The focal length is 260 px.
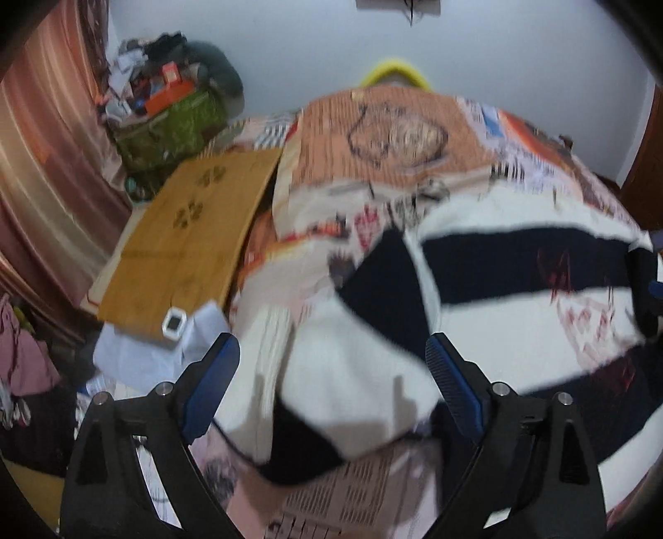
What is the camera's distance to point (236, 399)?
0.168m

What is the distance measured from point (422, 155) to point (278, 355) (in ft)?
1.512

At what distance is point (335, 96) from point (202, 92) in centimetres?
97.1

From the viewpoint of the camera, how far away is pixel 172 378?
1.164 ft

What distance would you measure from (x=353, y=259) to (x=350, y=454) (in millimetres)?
194

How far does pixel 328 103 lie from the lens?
0.541 meters

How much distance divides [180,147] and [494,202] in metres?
1.331

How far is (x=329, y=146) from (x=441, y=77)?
3.601 feet

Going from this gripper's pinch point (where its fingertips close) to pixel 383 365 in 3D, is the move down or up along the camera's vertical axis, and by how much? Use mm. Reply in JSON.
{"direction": "down", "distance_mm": 38}

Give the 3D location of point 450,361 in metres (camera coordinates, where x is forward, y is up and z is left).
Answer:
(0.084, -0.036, -0.045)

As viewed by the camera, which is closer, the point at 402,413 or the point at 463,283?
the point at 402,413

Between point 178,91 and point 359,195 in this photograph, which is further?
point 178,91

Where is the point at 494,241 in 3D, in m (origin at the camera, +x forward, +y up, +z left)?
(0.239, 0.029, -0.180)

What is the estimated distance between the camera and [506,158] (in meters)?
0.347

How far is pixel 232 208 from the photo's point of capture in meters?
0.464

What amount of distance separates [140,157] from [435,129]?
4.764ft

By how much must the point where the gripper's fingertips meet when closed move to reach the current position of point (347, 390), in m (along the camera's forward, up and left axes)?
(0.049, -0.060, -0.012)

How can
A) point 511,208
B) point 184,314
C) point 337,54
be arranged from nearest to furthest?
point 511,208 → point 184,314 → point 337,54

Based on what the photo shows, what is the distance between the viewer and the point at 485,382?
70mm

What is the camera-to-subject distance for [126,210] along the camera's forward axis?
1.051 m

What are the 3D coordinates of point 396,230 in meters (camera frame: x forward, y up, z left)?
(0.226, 0.034, -0.059)

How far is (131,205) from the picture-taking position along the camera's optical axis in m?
1.077

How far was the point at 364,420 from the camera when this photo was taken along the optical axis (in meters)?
0.166

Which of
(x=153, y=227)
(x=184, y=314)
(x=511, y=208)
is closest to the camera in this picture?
(x=511, y=208)

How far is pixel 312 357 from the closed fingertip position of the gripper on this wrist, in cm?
8.2

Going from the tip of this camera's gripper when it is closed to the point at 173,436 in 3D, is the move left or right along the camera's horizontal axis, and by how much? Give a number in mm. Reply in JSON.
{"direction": "left", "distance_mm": 42}

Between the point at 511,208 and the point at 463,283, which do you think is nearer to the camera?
the point at 463,283
